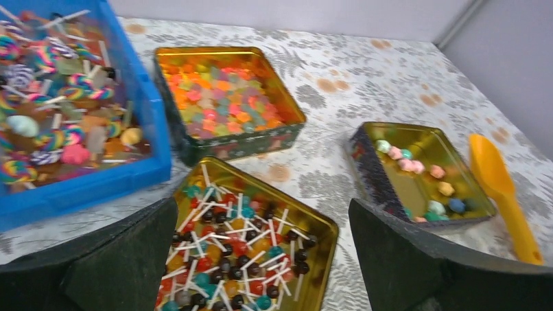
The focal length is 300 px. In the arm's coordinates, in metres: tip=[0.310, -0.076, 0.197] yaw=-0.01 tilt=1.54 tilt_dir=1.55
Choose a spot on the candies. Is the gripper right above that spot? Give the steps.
Candies: at (412, 165)
Where the gripper would land: (209, 295)
Gap right in the image ≈ 0.304 m
Gap up in the image ≈ 0.223 m
Image right, in the arm's axes = (cos(yaw), sin(yaw)) = (cos(-0.01), sin(-0.01)) = (1.000, -0.010)
Image up, in the arm's axes = (-sin(yaw), cos(yaw)) = (0.010, 1.000)
Move = gap right × image right + gap up × image up = 0.304 × (1.000, -0.010) + 0.223 × (0.010, 1.000) = (0.306, 0.220) m
New position = tip + move = (0.310, -0.076) + (0.306, 0.220) = (0.616, 0.144) m
Distance to move = √(0.306² + 0.220²) = 0.377 m
Lined up (within 0.02 m)? 0.377 ≥ 0.02, so no
